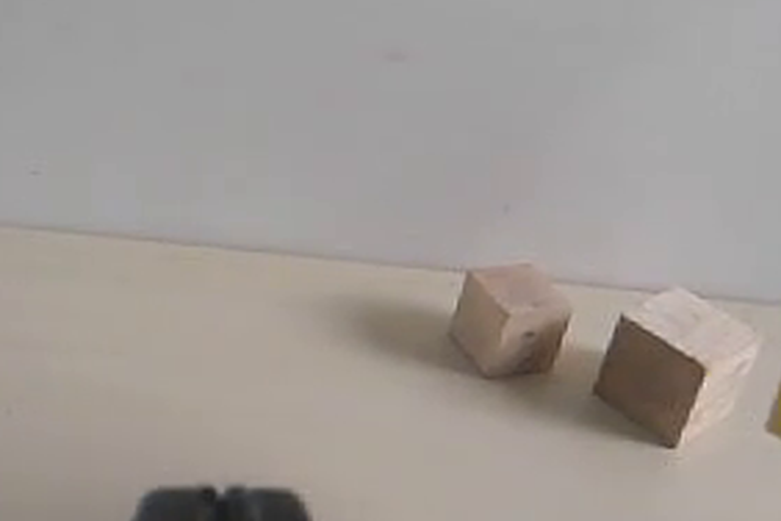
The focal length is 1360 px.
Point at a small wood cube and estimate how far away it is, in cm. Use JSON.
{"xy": [682, 356], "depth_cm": 63.7}
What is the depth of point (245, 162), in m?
0.72
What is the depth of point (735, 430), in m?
0.67
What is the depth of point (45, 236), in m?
0.73
